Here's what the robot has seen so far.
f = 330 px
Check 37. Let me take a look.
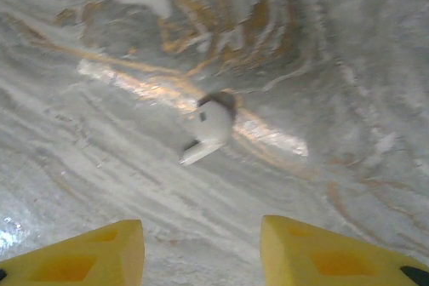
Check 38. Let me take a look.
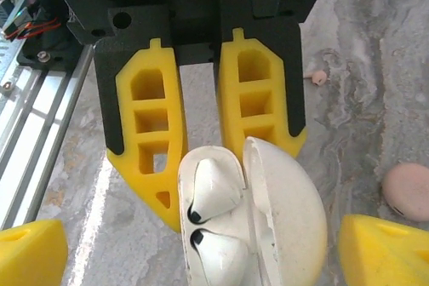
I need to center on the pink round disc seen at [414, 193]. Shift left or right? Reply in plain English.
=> Right, as far as I can tell.
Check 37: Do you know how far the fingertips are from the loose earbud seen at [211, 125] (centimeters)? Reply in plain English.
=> About 5 centimetres straight-line.
